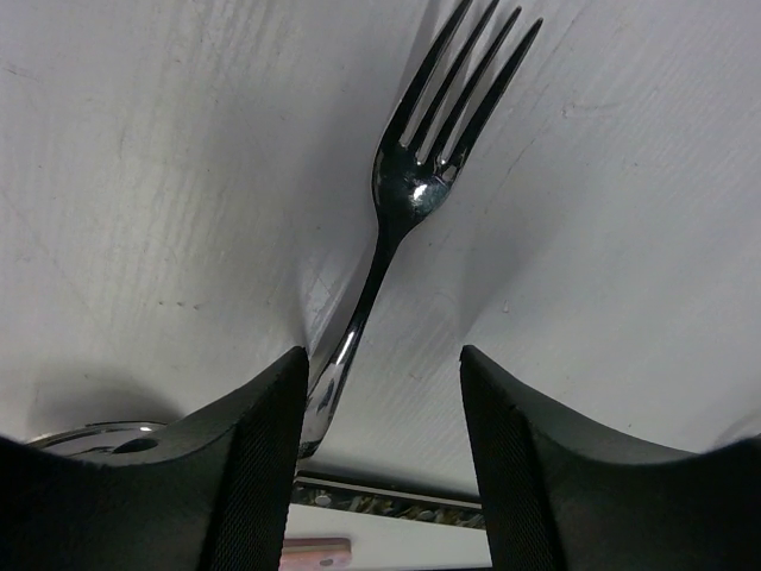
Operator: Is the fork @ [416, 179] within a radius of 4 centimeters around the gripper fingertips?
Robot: No.
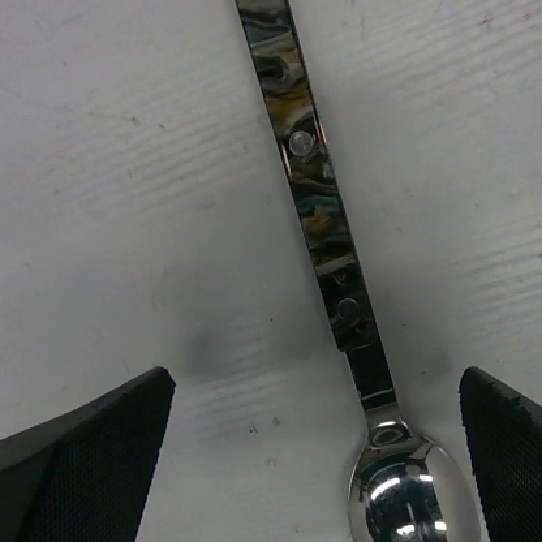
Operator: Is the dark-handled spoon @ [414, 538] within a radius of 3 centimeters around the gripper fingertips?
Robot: No.
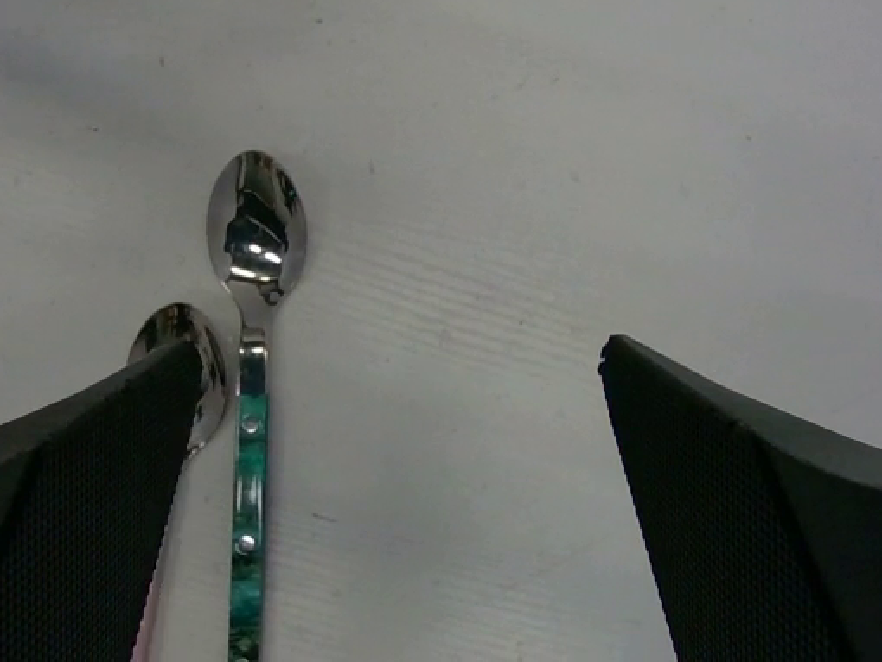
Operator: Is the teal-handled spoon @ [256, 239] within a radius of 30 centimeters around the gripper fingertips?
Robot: Yes.
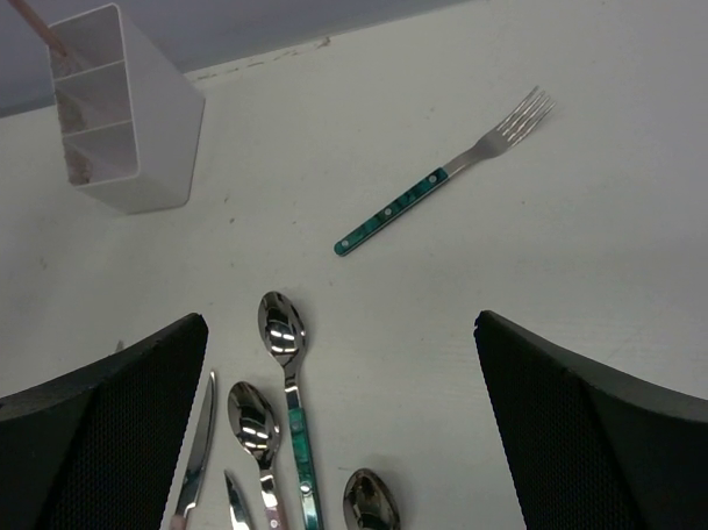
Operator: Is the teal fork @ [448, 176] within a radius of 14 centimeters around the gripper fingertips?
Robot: No.
